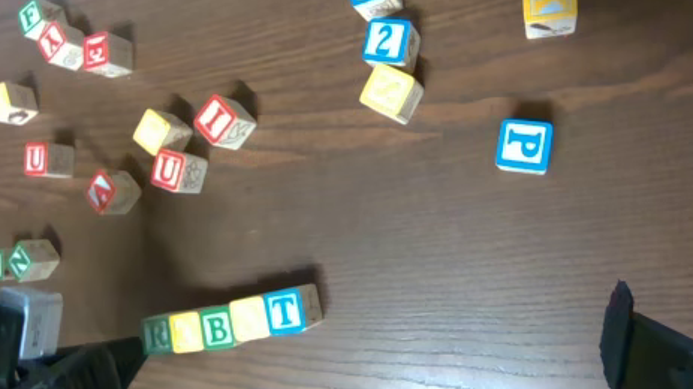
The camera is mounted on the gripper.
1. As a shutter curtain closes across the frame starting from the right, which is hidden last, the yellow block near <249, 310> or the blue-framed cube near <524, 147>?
the yellow block
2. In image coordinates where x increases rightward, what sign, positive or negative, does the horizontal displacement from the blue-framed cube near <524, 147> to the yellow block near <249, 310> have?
negative
